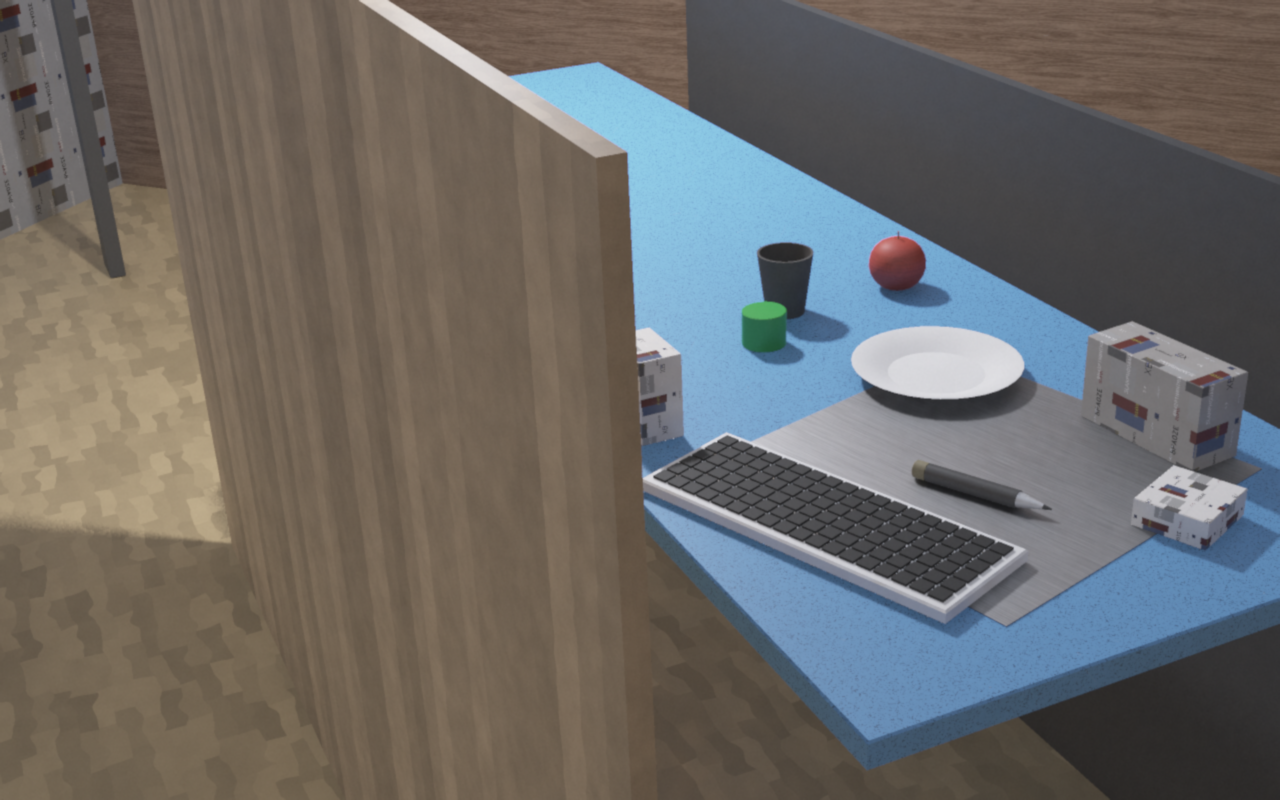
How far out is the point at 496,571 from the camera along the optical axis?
1.315 m

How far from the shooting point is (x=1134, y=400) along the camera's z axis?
1.595m

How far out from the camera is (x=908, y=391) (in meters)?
1.712

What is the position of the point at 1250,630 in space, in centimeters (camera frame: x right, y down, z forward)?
(52.3, 19.8, 135.7)

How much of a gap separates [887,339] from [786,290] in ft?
0.489

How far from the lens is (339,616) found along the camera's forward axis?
6.956ft

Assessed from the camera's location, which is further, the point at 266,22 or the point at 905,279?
the point at 905,279

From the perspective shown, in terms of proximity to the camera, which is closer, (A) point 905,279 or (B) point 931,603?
(B) point 931,603

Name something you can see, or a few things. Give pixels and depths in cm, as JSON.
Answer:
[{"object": "box", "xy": [1163, 395], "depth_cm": 155.8}, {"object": "marker", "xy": [975, 486], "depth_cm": 152.0}]

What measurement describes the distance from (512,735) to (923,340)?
72.1 cm

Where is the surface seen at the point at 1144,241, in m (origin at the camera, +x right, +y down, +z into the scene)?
(0.653, -0.205, 2.048)

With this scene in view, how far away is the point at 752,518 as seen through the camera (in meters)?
1.479

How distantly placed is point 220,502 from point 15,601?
1.538 ft

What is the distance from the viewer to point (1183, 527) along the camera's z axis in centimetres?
143.4

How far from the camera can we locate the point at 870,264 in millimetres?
1984

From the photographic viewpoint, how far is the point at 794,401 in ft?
5.681

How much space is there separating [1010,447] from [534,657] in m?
0.601

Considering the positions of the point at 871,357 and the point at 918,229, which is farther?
the point at 918,229
